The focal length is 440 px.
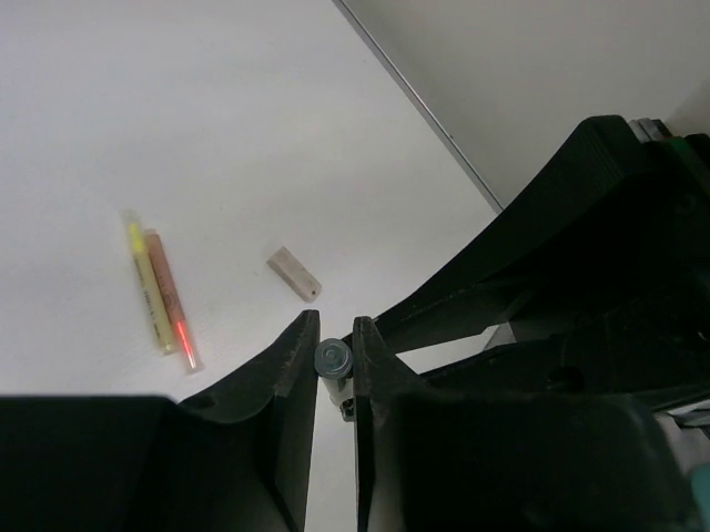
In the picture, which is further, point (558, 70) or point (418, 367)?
point (558, 70)

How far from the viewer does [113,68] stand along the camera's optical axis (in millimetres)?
395

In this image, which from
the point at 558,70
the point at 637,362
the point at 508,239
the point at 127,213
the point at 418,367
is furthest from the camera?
the point at 558,70

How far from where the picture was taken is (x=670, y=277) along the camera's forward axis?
4.38 inches

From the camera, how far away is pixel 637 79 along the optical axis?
582 mm

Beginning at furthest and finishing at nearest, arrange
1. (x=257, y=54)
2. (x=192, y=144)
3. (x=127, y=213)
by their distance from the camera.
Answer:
(x=257, y=54) → (x=192, y=144) → (x=127, y=213)

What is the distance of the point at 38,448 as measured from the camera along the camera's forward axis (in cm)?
3.1

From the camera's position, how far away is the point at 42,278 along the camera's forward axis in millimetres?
295

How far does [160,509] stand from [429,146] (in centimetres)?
64.7

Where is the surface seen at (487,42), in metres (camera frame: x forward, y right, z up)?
(0.664, 0.212, 0.356)

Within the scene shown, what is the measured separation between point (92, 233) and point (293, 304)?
171 mm

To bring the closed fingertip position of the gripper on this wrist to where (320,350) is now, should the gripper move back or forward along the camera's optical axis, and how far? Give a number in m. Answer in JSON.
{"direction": "back", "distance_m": 0.024}

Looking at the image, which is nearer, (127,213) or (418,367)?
(127,213)

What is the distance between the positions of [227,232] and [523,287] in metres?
0.299

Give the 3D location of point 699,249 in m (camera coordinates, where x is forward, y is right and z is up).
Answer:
(0.104, 0.084, 0.006)

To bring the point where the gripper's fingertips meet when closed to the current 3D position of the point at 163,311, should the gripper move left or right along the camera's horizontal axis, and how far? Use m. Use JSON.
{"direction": "left", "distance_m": 0.135}

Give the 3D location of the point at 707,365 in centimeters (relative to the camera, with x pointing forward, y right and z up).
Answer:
(9.3, 7.7, -2.0)

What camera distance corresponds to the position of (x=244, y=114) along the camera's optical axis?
46.1cm

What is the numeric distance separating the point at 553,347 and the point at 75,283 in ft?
1.025

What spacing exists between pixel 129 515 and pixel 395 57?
32.67 inches

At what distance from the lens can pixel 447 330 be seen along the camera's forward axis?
0.550 feet

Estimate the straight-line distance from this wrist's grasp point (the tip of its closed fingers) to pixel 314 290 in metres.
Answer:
0.258

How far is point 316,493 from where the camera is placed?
13.28 inches

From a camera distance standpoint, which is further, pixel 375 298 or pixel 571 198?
pixel 375 298

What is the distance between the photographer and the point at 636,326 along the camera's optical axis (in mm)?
105

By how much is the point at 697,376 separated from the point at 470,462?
0.305 feet

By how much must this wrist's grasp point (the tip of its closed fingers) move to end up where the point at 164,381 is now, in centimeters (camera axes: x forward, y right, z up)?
(16.1, -12.8, -6.2)
